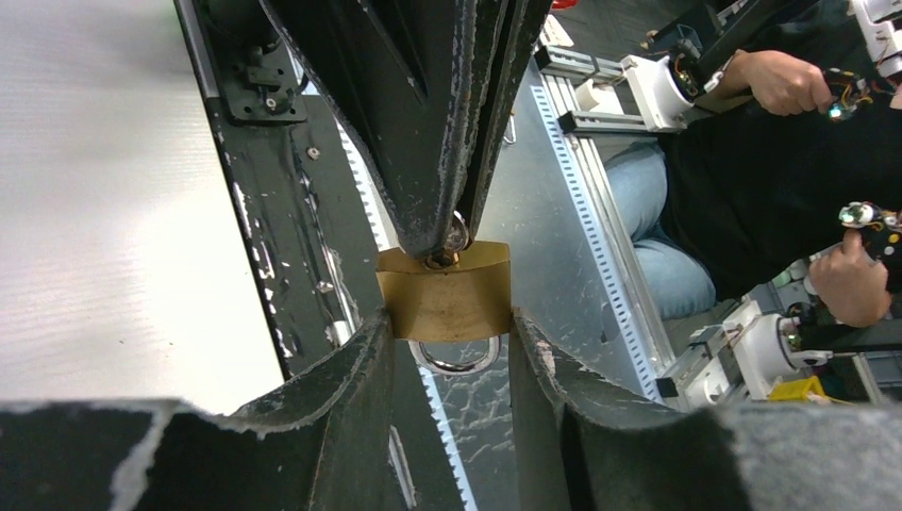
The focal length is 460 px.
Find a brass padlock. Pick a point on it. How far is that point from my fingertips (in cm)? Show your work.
Where the fingertips would meet: at (451, 314), depth ≈ 14.9 cm
Brass padlock: at (449, 302), depth ≈ 12.7 cm
Forward = object depth - fingertip depth = 12.7 - 14.9 = -2.2 cm
Right of the fingertips ≈ 0.0 cm
Down from the fingertips ≈ -0.6 cm
Straight-line distance = √(forward² + right² + down²) = √((-2.2)² + 0.0² + (-0.6)²) = 2.3 cm
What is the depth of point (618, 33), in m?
2.700
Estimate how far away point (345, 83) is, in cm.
10.9
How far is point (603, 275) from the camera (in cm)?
67.4
